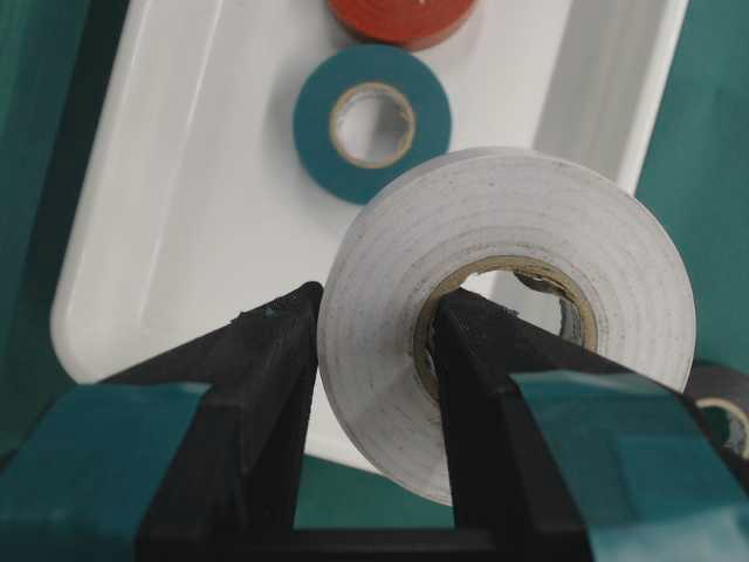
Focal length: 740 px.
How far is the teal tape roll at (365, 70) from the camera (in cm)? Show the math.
True span ≈ 7.0 cm
Opposite edges: (301, 160), (433, 76)
Span in the image = √((433 − 301)² + (160 − 76)²) = 156 px
Distance from the camera = focal length × true span / span in the image = 740 × 7.0 / 156 = 33.2 cm
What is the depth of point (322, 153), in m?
0.335
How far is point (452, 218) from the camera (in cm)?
14.0
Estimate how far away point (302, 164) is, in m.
0.355
